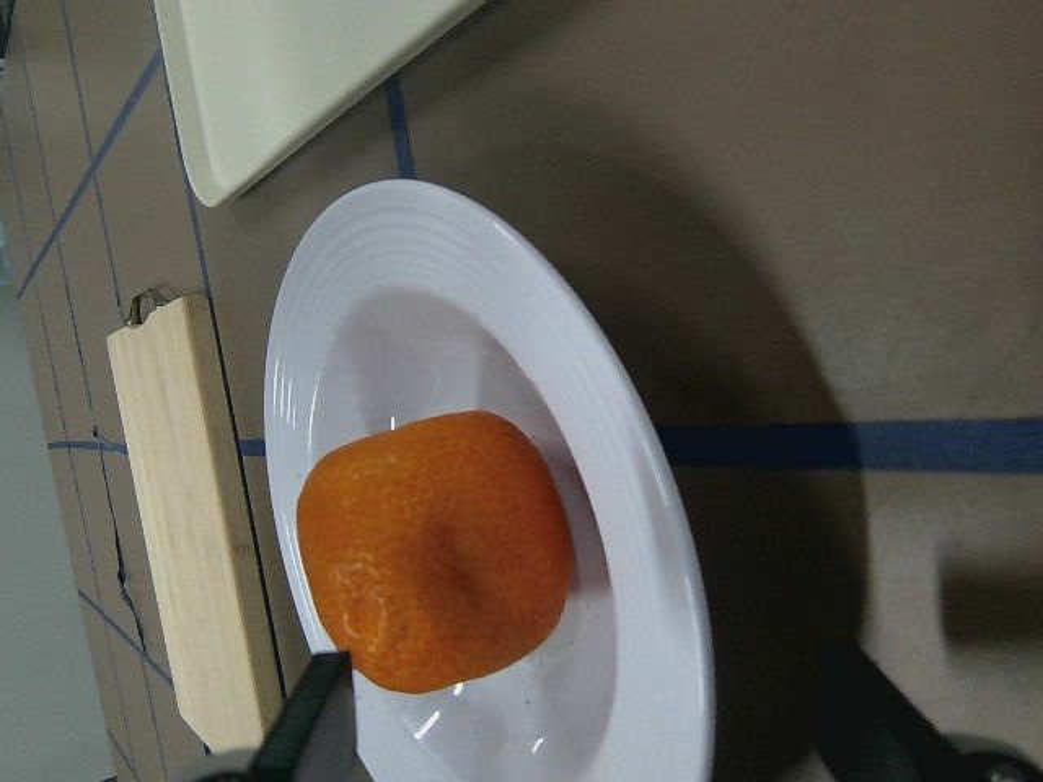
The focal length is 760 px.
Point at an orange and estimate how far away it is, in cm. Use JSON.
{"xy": [432, 528], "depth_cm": 17.5}
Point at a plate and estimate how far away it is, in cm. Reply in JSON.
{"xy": [418, 308], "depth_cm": 22.3}
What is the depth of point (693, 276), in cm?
17.4
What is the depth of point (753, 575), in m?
0.174
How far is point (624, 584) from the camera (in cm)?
16.3
